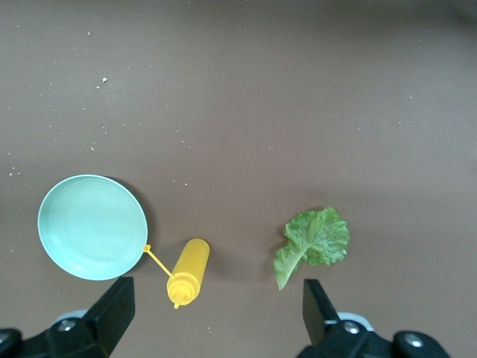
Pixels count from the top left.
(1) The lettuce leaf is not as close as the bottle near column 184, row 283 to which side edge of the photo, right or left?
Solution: left
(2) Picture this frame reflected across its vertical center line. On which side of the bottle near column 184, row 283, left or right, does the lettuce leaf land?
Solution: left
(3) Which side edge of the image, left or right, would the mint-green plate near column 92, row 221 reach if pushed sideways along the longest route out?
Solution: right
